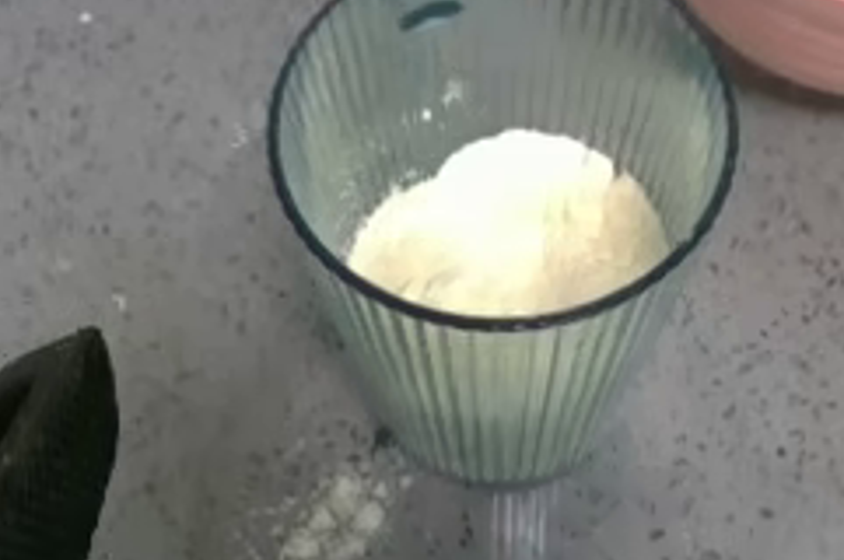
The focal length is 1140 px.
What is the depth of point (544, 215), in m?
0.257
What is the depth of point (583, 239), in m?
0.254
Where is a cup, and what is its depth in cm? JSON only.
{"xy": [492, 36], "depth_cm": 23.9}
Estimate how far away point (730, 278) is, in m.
0.309
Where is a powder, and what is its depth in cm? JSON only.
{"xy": [520, 232], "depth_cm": 25.7}
